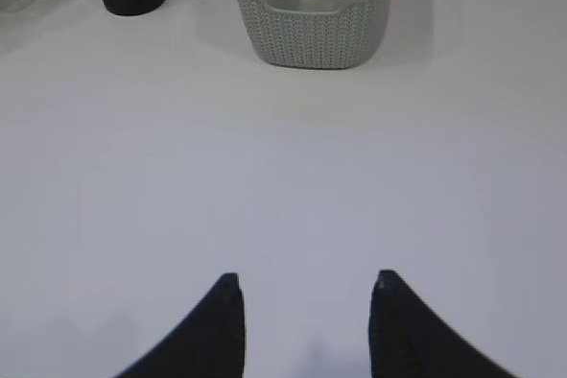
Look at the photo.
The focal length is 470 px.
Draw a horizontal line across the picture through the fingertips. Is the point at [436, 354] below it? yes
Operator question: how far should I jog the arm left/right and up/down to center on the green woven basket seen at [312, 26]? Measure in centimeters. 1.5 to the right, 2.4 up
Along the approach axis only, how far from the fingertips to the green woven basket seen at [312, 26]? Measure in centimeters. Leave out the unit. 38.4
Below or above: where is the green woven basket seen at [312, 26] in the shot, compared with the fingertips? above
